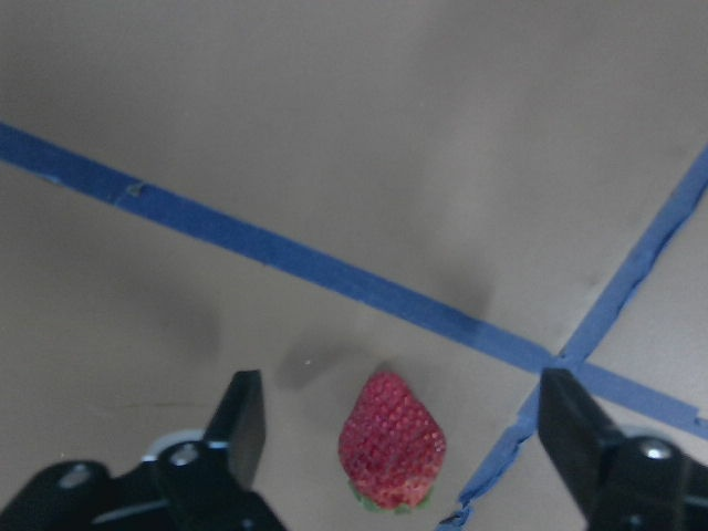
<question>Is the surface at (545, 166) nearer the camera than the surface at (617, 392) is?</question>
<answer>yes</answer>
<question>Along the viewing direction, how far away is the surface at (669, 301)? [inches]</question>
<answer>6</answer>
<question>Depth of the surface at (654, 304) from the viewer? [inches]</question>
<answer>6</answer>
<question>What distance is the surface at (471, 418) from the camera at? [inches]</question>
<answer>7</answer>
